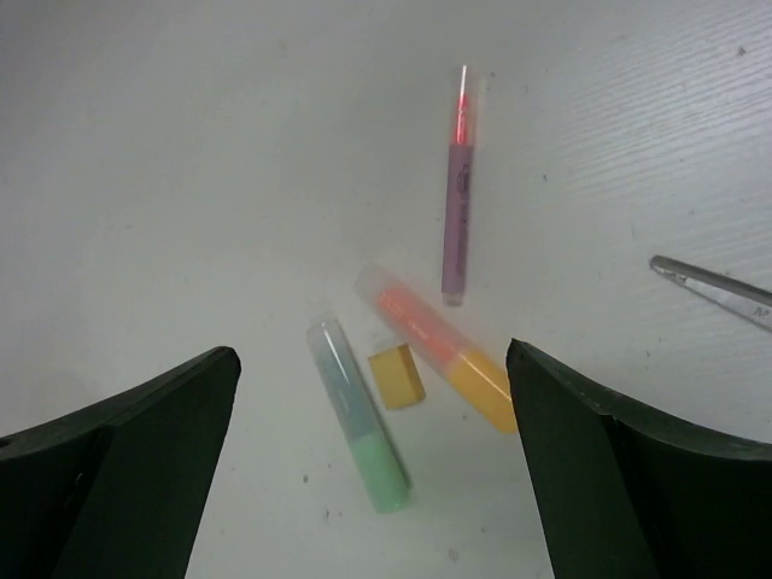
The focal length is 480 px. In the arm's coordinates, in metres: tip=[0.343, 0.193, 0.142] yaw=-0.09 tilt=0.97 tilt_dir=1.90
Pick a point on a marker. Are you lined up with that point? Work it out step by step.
Marker: at (462, 135)
Going straight down, the gripper lands at: (492, 323)
Gap right in the picture: about -0.011 m
Gap up in the picture: about 0.096 m
Picture right, in the arm's axes = (cos(yaw), sin(yaw)) = (cos(-0.09), sin(-0.09)) = (0.996, -0.090)
Picture up, in the arm's axes = (-sin(yaw), cos(yaw)) = (0.090, 0.996)
Move = gap right * picture right + gap up * picture up = -0.011 * (0.996, -0.090) + 0.096 * (0.090, 0.996) = (-0.002, 0.097) m
Goal = tip + move = (0.343, 0.193) + (-0.002, 0.097) = (0.341, 0.290) m
Distance to move = sqrt((-0.002)^2 + 0.097^2) = 0.097 m
Lined up (within 0.02 m)? 0.097 >= 0.02, so no
